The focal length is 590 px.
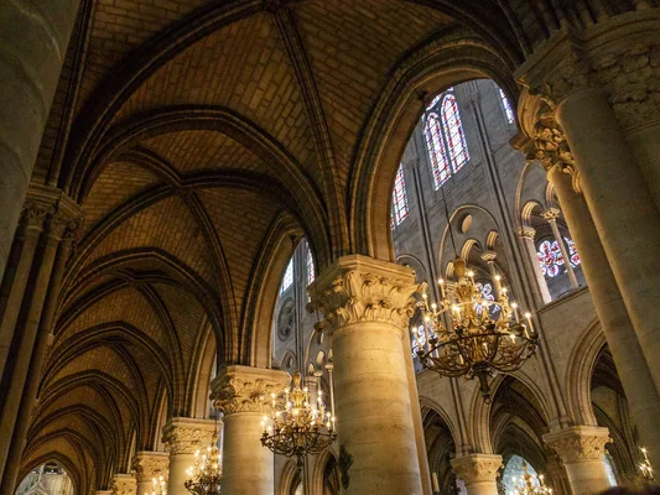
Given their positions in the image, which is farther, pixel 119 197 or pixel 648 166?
pixel 119 197

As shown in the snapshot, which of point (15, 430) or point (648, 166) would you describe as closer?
point (648, 166)

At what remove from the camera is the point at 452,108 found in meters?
20.1

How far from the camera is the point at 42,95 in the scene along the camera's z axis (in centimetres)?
223

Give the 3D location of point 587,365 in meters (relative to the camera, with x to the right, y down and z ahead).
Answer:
(5.95, 2.73, 13.83)

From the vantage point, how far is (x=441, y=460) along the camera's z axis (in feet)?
80.8

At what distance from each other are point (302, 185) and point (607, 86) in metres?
7.00

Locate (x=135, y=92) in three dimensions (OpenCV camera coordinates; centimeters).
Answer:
(-345, -276, 1048)

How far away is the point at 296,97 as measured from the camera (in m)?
11.5

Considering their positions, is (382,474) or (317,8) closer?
(382,474)

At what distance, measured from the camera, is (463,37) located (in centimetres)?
927

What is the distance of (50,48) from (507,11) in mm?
6046

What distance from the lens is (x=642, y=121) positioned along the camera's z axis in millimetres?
5485

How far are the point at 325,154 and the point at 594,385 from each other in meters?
14.9

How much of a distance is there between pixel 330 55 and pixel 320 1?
1.05m

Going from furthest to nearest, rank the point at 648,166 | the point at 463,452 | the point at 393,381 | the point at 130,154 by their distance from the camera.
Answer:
the point at 463,452
the point at 130,154
the point at 393,381
the point at 648,166

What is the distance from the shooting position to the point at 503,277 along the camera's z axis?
19008mm

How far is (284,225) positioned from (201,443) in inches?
292

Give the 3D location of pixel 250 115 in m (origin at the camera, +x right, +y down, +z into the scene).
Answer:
(-1.64, -2.72, 12.23)

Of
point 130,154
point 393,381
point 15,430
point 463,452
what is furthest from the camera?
point 463,452

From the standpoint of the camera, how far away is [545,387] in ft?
47.1

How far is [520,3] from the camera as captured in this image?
6.87 metres

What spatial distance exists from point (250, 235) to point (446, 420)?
7642mm
